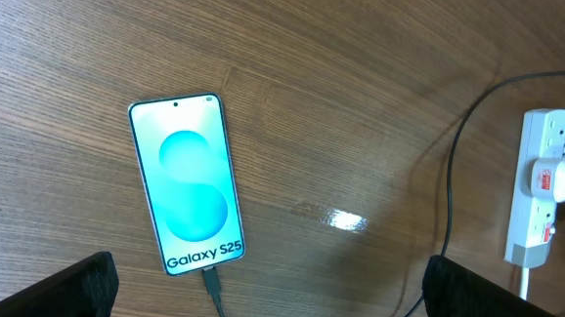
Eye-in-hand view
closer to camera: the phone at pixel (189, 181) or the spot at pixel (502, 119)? the phone at pixel (189, 181)
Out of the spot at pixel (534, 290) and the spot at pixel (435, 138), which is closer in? the spot at pixel (435, 138)
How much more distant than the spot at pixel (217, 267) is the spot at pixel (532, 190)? about 101mm
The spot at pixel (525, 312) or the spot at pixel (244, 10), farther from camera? the spot at pixel (244, 10)
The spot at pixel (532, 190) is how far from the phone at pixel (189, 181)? about 400mm
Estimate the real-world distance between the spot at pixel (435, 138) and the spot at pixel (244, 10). about 243mm
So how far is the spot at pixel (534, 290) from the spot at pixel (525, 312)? about 542mm
